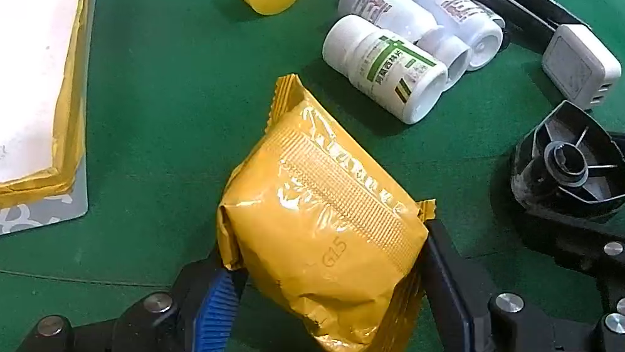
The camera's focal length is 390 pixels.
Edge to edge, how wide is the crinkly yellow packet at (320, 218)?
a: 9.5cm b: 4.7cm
b
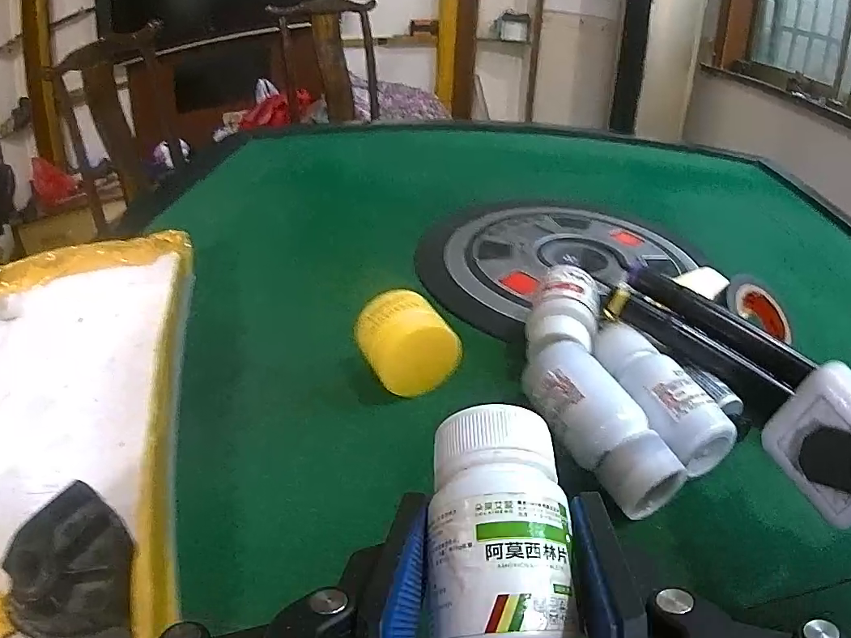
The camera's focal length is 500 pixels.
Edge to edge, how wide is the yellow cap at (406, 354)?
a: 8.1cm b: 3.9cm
b
